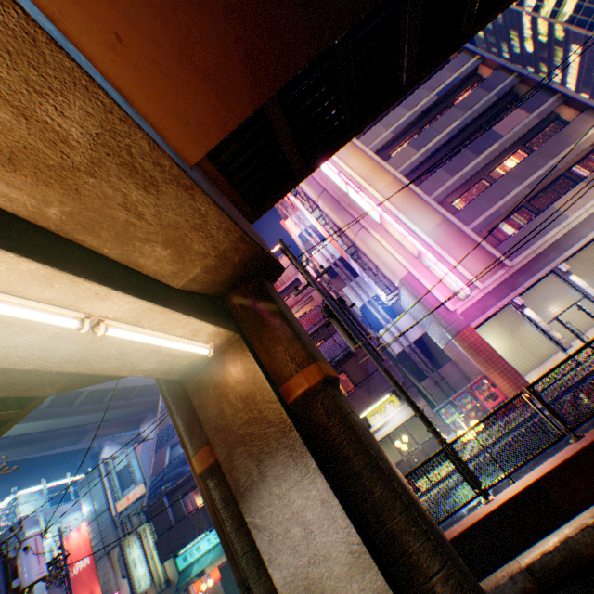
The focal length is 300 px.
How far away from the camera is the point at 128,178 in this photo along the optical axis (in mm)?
3180

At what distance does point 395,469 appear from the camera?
560 centimetres

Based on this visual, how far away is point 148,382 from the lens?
141ft

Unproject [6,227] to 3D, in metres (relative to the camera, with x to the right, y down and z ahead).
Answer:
(-2.57, -0.61, 2.63)

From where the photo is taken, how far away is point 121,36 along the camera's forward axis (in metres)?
2.96

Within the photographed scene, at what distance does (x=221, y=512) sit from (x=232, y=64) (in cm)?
713

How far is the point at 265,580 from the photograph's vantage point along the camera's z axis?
4.87 m

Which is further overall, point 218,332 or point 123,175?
point 218,332

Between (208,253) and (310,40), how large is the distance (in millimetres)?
3258

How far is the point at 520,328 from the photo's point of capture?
22.2 m

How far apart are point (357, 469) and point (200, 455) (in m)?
3.03

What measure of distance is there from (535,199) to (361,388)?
16329mm

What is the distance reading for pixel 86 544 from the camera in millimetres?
22297

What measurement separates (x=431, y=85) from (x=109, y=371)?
2719cm

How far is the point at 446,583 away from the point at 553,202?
22245 millimetres

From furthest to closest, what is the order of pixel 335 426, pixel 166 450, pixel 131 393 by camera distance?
pixel 131 393 → pixel 166 450 → pixel 335 426

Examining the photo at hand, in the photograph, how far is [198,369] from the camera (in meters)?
5.99

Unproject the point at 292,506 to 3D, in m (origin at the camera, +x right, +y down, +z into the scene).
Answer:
(-0.07, 3.32, 4.71)

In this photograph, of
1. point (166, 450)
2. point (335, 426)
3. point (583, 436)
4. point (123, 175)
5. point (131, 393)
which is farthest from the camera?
point (131, 393)

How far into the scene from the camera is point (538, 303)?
22234mm

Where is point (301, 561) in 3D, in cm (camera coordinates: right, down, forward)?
(6, 397, 445)

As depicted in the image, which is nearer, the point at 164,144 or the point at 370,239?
the point at 164,144

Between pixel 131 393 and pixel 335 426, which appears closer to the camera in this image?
pixel 335 426
